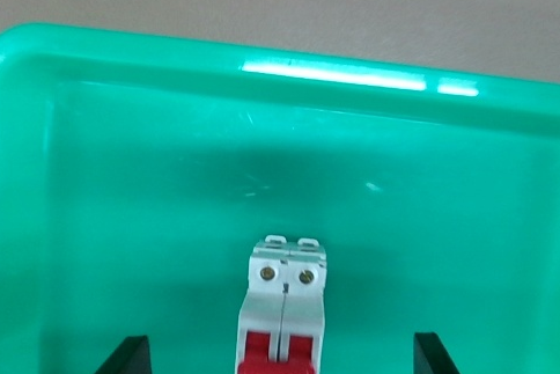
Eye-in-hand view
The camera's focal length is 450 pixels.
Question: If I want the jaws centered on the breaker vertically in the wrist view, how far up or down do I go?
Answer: Down by 0.011 m

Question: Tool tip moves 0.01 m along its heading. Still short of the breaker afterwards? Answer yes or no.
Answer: Yes

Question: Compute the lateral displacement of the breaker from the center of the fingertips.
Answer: Left by 0.002 m

